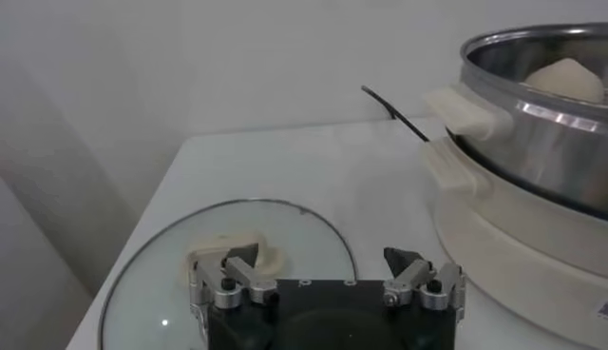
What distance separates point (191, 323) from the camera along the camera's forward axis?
32.9cm

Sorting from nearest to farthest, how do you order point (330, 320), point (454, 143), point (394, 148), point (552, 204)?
1. point (330, 320)
2. point (552, 204)
3. point (454, 143)
4. point (394, 148)

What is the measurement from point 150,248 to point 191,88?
33.9cm

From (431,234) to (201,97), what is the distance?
19.47 inches

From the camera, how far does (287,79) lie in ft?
2.048

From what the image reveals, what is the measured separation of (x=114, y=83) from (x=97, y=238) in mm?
438

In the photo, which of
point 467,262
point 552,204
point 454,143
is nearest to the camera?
point 552,204

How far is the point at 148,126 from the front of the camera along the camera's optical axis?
65.3cm

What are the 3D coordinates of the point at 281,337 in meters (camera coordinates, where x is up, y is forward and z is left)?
(-0.065, 0.126, 0.010)

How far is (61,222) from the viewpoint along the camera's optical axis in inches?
30.46

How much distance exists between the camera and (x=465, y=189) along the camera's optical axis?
0.957 ft

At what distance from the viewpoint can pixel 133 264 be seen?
1.285ft

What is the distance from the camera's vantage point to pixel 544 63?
1.218ft

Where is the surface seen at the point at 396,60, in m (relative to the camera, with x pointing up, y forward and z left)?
(0.229, 0.616, -0.180)

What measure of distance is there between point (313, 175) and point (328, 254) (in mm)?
176

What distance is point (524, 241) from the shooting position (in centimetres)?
27.7

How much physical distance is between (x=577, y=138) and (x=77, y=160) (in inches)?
32.91

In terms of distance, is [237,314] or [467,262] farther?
[467,262]

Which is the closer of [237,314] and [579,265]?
[237,314]

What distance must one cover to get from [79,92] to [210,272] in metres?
0.626

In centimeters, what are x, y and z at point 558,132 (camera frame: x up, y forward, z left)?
(3.1, 22.0, -18.0)

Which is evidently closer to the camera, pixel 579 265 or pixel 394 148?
pixel 579 265

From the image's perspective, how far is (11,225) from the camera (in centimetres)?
56.2
